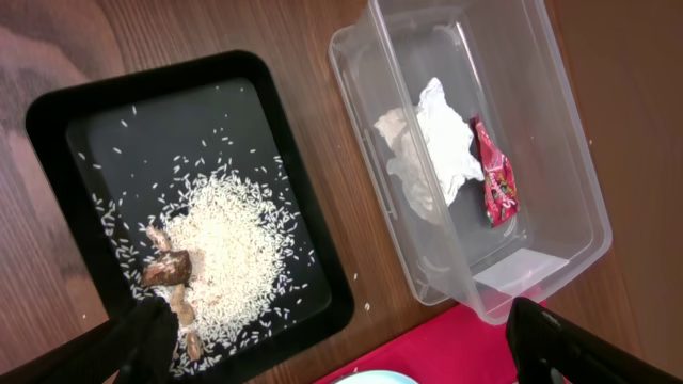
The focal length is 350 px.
Q1. Gripper needs to go left or right to reach the black tray at <209, 94>?
A1. Left.

Q2. Distance the end effector must still advance to draw level with the black tray at <209, 94>? Round it.
A2. 27 cm.

Q3. Measure how far the black tray at <209, 94> sits above or below the gripper's centerline in the wrist view. Round it.
A3. 1 cm up.

